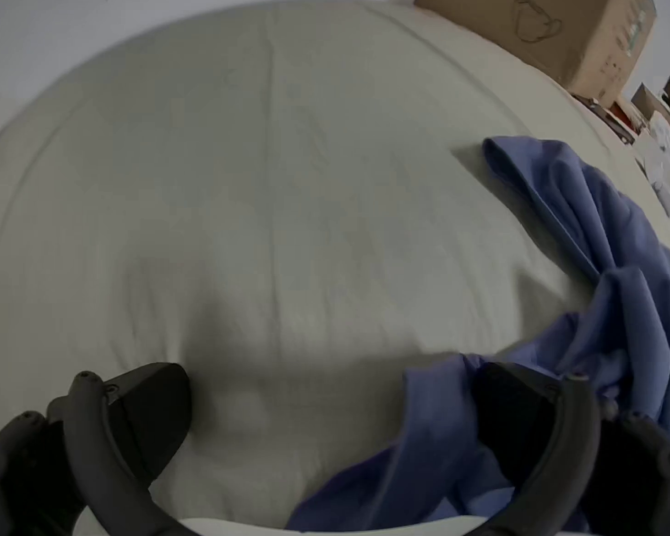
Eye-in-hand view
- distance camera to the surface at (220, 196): 10.6 centimeters
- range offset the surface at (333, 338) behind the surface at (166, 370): 2.0 centimeters
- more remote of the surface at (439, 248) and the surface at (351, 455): the surface at (439, 248)
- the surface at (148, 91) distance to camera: 15.8 centimeters
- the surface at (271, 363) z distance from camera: 7.8 centimeters
